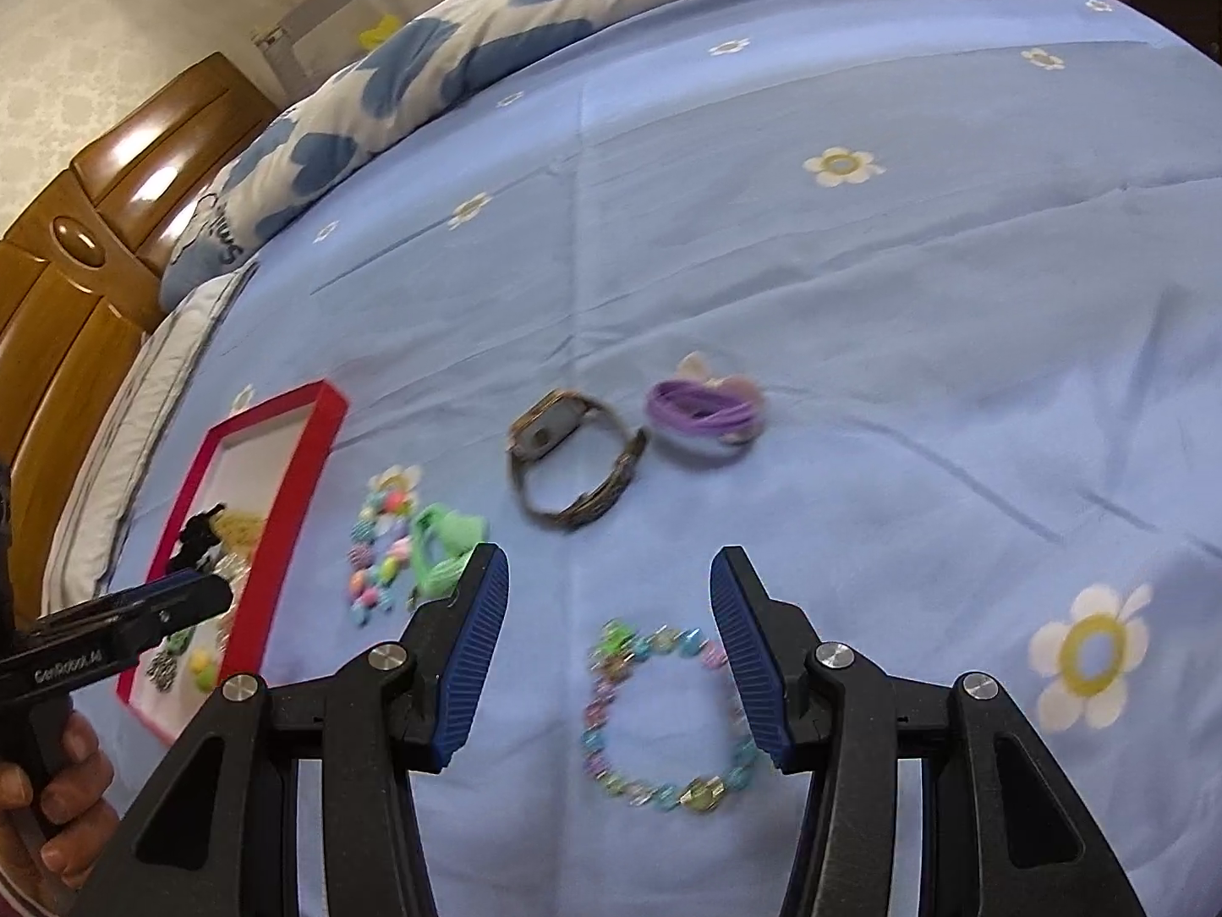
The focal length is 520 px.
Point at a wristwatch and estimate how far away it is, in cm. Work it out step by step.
Position in the image: (561, 412)
Endpoints: (531, 514), (603, 403)
Span in pixels = sqrt((603 - 531)^2 + (514 - 403)^2) = 132 px
True span: about 6.2 cm
Distance = focal length * true span / span in pixels = 520 * 6.2 / 132 = 24.4 cm
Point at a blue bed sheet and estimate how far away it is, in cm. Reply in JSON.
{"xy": [1004, 343], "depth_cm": 17.2}
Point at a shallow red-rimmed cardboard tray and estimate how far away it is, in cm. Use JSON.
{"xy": [256, 462], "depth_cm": 37.4}
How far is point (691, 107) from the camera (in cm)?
39.6
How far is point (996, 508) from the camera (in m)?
0.140
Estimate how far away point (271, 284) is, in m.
0.656
